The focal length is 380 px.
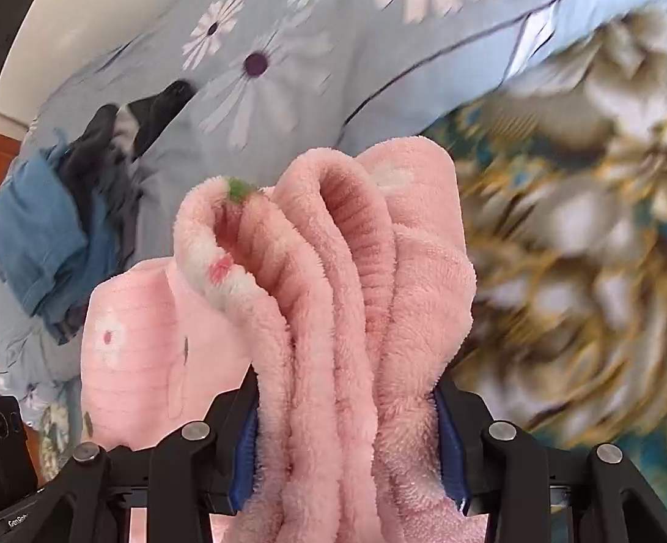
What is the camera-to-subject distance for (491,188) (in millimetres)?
238

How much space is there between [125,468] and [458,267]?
11.2 cm

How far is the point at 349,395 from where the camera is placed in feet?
0.298

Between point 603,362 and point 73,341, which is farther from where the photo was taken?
point 73,341

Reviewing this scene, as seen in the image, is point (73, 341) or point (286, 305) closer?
point (286, 305)

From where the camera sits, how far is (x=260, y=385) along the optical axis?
91 mm

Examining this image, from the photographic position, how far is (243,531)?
2.91 inches

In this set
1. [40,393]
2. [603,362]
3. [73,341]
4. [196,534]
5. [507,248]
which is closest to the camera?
[196,534]

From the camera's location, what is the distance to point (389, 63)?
247mm

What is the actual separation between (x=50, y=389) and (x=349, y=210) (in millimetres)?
1009

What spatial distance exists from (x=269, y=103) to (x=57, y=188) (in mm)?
298

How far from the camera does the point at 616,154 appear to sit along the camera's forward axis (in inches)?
7.32

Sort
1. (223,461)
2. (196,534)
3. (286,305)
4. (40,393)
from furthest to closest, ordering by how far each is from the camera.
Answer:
1. (40,393)
2. (286,305)
3. (223,461)
4. (196,534)

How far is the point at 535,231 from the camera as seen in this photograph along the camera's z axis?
213mm

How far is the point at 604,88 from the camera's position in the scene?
0.635ft

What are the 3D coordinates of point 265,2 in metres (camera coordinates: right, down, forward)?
(-0.112, -0.423, 0.476)

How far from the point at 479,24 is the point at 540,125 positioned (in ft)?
0.280

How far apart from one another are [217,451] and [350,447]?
0.104ft

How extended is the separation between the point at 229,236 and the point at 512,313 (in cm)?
17.6

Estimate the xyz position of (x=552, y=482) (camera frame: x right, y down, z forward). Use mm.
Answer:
(47, 46, 62)

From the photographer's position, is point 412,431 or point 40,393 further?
point 40,393

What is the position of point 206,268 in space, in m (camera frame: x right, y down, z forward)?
(-0.035, -0.001, 0.100)

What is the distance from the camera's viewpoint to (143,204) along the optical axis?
47.0 centimetres
